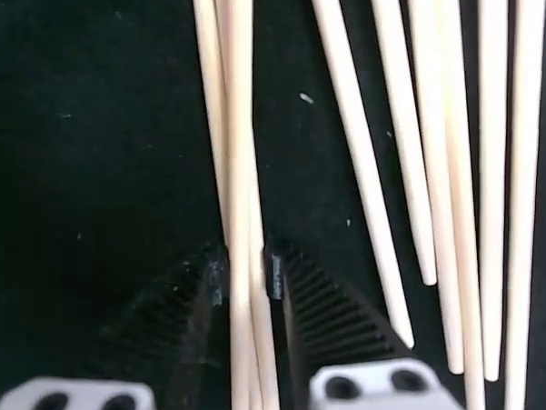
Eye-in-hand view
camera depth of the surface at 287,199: 11.5 cm.
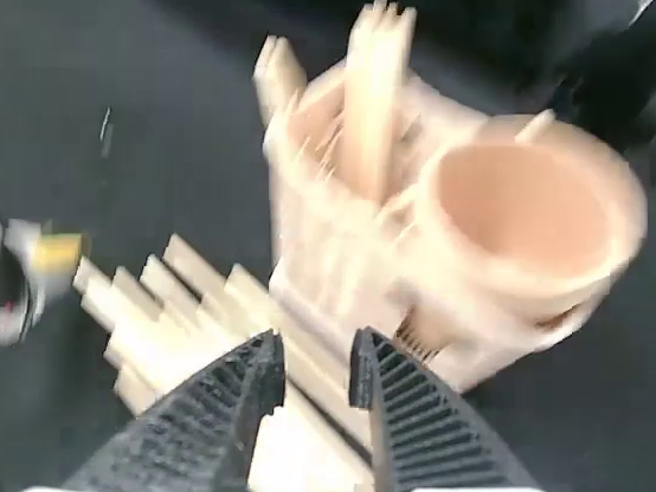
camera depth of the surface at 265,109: 42.1 cm.
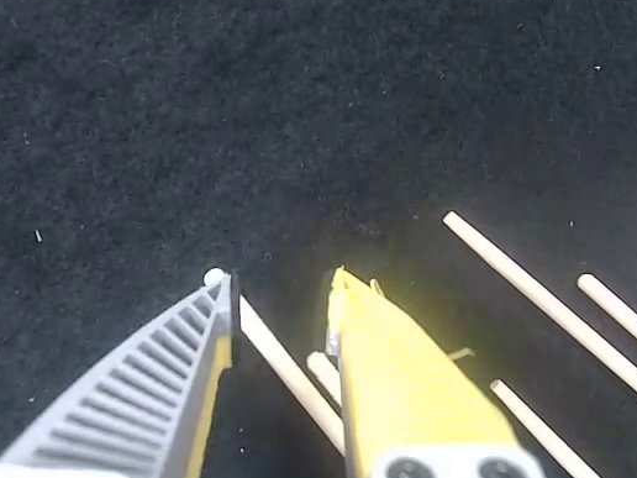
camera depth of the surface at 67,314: 15.3 cm.
